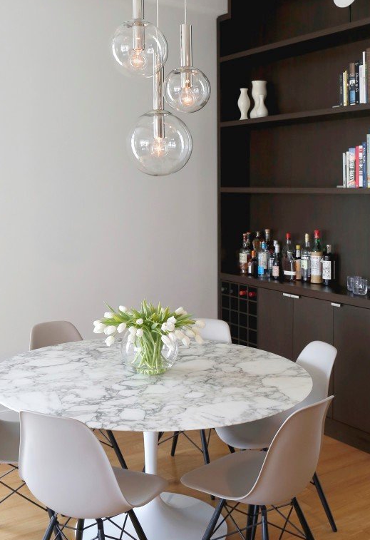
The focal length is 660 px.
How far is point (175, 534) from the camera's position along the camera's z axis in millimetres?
2747

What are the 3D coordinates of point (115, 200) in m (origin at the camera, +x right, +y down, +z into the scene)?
(-0.45, -0.46, 4.25)

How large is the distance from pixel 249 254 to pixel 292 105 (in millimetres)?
1066

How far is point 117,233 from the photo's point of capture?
14.1 feet

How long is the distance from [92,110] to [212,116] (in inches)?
38.3

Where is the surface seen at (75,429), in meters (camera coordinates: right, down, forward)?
(-0.33, 0.48, 1.99)

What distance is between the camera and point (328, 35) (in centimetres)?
374

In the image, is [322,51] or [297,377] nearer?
[297,377]

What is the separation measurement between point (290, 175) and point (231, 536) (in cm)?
245

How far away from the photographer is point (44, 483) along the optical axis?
2.11 metres

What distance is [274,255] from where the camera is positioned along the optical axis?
4469 millimetres

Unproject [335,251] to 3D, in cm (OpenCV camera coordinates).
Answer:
(95, -12, 414)

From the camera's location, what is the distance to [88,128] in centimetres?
409

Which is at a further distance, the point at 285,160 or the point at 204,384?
the point at 285,160

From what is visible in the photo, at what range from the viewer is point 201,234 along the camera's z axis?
4.69 m

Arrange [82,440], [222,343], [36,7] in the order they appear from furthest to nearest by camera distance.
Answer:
[36,7] > [222,343] > [82,440]

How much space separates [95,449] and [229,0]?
11.4 feet

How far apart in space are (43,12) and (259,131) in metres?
1.72

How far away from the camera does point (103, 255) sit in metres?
4.25

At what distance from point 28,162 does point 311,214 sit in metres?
1.84

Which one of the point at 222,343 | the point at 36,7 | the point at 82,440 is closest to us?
the point at 82,440

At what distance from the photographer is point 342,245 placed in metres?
4.10

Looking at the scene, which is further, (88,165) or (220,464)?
(88,165)
